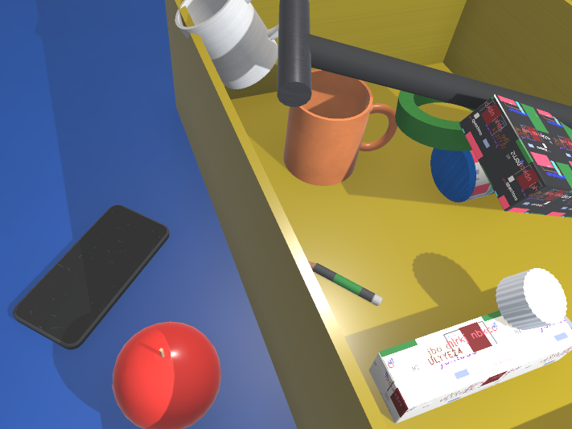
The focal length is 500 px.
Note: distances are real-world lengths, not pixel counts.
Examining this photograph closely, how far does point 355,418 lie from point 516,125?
271 mm

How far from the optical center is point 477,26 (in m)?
0.661

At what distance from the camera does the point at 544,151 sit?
0.411 metres

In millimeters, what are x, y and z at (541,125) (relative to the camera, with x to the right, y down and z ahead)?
(221, -76, 440)

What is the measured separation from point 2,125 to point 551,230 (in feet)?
2.092

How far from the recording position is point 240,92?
2.119 feet

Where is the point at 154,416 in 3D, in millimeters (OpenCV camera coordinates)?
(-91, 140, 347)

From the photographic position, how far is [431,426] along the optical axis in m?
0.411

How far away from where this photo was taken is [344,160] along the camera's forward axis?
1.787ft

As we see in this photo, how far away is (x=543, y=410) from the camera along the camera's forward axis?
1.404 feet

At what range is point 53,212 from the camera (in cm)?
51.6

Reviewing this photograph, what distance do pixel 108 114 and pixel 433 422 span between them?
0.492 meters

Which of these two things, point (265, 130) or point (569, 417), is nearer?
point (569, 417)

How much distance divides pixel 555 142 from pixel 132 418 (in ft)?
1.334

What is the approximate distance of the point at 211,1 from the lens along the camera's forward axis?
0.480m

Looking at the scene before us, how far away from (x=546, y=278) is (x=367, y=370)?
0.168 m

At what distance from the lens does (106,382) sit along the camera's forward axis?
0.412 meters

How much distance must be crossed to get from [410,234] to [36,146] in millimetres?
431

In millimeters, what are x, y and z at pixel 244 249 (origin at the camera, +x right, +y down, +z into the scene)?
(-37, 31, 437)
